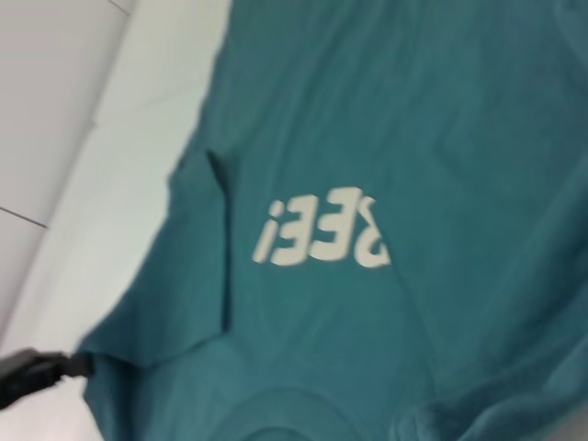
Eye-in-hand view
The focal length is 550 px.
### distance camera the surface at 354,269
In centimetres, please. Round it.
around 35 cm

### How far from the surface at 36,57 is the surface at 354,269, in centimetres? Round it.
around 75 cm

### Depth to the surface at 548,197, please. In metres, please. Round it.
around 0.28 m

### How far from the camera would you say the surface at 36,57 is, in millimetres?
around 885 mm

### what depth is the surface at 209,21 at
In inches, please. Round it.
around 28 in

